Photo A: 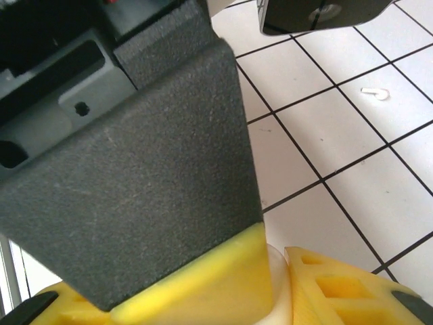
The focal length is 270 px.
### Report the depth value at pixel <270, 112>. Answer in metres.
0.327

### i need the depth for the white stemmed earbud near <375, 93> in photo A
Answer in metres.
0.340

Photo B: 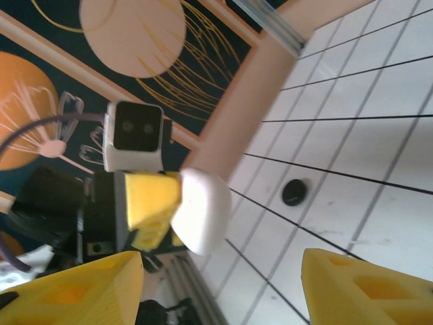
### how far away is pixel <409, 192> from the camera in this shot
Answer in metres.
0.307

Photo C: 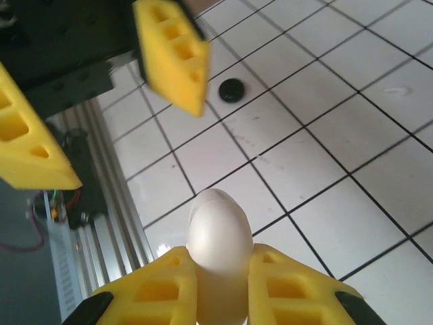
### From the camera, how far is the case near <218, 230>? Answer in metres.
0.080

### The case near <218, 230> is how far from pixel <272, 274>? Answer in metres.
0.020

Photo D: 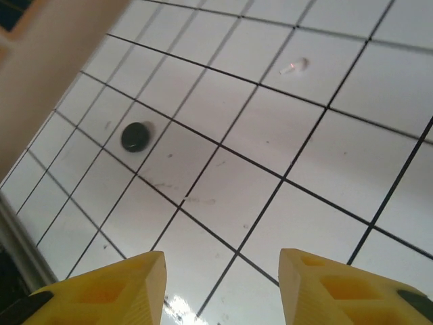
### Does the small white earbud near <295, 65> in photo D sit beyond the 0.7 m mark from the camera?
No.

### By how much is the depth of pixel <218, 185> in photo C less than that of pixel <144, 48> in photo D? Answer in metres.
0.093

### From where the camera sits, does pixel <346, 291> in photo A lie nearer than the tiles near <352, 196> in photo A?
Yes.

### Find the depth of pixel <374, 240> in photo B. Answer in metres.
0.313

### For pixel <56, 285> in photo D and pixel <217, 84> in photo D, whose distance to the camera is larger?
pixel <217, 84> in photo D

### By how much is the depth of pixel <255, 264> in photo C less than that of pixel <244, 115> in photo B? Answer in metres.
0.710

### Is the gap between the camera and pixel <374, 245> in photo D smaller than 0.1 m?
No.

